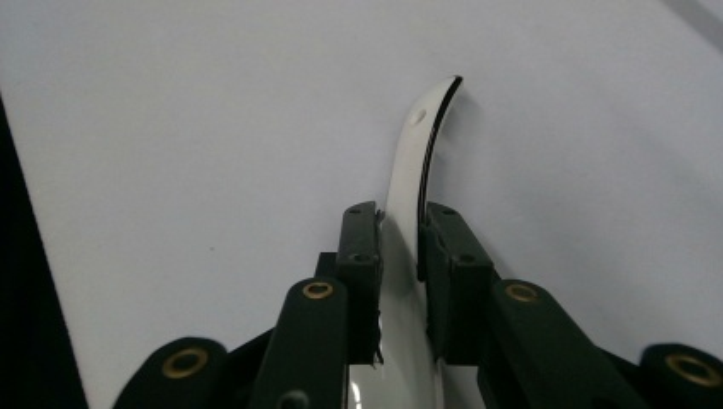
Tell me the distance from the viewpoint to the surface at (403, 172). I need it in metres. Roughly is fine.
Depth: 0.10 m.
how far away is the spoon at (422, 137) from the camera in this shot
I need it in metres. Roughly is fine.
That's 0.10 m.
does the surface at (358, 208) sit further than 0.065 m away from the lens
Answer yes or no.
Yes
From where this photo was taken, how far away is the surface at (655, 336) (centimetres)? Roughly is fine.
Maybe 10 cm.
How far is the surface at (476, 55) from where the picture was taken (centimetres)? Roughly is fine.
Looks like 13 cm.
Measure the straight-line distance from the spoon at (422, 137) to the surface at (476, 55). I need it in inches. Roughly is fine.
Around 2 in, point to point.
